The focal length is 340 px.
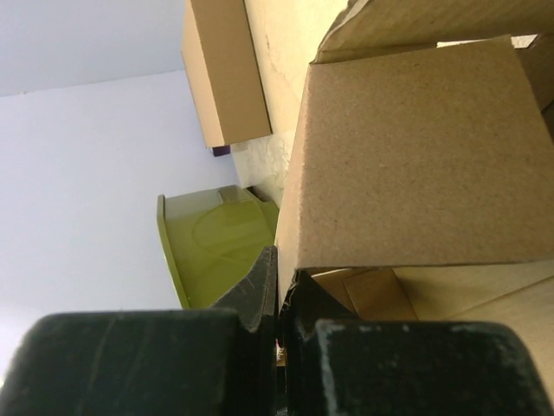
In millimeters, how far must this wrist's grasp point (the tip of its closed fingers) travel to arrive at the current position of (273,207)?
358

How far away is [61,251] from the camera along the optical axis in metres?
0.70

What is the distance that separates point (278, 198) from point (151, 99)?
48.2 cm

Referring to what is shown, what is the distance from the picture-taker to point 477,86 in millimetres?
90

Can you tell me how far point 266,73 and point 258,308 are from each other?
361 millimetres

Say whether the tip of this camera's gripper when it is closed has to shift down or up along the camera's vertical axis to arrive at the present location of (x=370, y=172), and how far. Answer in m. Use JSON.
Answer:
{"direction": "up", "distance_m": 0.028}

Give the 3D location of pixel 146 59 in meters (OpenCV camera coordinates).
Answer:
(-0.296, -0.332, 0.728)

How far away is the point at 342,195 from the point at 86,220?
2.537ft

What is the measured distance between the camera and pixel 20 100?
711mm

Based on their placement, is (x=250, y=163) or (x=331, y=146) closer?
(x=331, y=146)

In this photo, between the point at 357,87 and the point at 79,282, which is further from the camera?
the point at 79,282

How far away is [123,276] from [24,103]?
1.378 feet

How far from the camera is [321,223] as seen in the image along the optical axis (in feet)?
0.27

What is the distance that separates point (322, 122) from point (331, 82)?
0.01 meters

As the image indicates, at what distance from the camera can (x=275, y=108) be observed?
15.54 inches

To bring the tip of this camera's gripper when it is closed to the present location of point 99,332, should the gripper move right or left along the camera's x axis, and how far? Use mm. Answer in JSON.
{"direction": "left", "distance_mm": 16}

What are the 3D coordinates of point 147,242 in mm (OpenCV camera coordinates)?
(-301, 64, 749)

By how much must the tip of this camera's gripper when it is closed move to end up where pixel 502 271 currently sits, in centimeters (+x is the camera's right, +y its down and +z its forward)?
(9.9, 0.8, 0.1)

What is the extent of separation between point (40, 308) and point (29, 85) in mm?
455

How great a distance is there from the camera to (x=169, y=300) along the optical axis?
0.75m

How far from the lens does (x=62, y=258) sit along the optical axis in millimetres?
704

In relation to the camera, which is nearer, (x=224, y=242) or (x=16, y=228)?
(x=224, y=242)

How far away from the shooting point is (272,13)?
32.5cm

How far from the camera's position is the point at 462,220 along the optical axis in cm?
7.7

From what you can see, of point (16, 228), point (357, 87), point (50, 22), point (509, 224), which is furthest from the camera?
point (16, 228)

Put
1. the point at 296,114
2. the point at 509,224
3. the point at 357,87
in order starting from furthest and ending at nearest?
the point at 296,114, the point at 357,87, the point at 509,224

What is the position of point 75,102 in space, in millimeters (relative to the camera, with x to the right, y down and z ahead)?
(-457, -242, 739)
